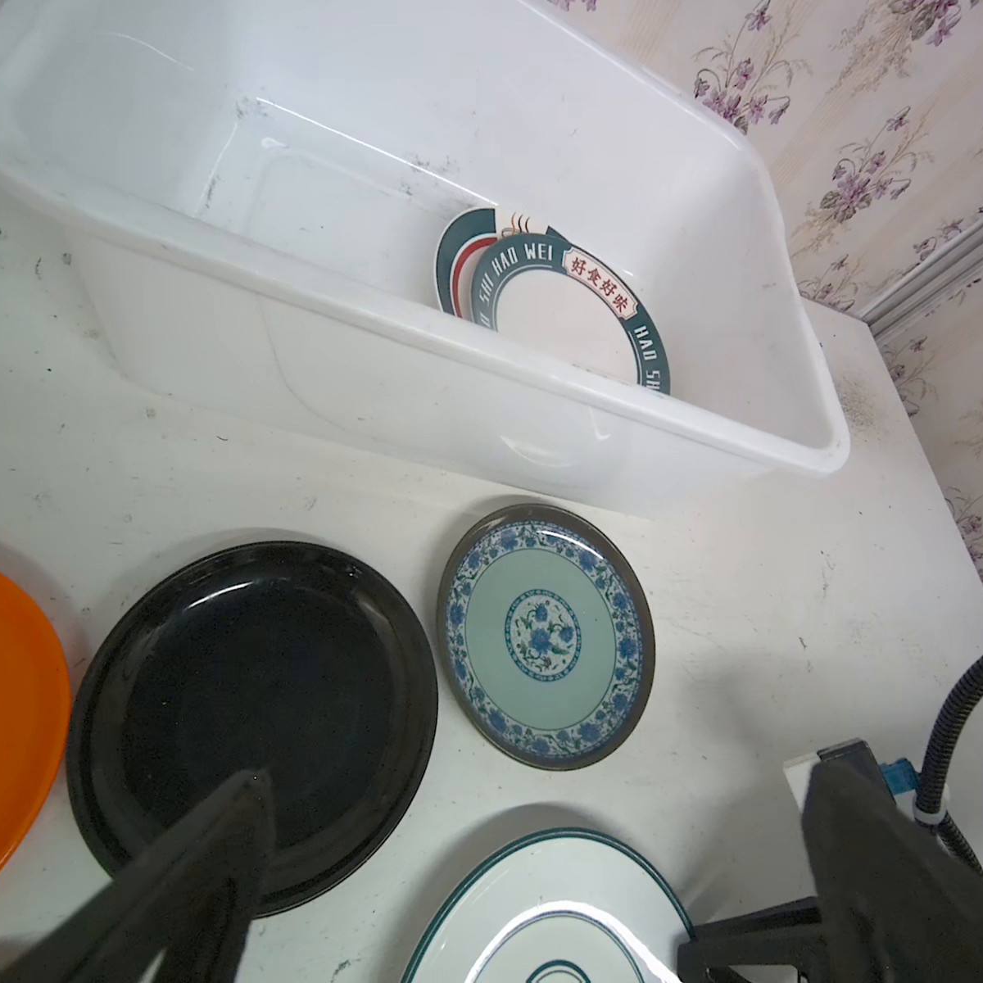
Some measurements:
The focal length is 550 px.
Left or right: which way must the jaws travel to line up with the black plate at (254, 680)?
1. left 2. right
1
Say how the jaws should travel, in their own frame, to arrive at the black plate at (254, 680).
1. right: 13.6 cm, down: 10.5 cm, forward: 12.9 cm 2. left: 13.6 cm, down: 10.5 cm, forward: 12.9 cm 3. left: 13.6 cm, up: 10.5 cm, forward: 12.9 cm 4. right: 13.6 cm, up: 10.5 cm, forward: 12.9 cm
2
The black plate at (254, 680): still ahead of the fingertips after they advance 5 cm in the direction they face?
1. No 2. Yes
2
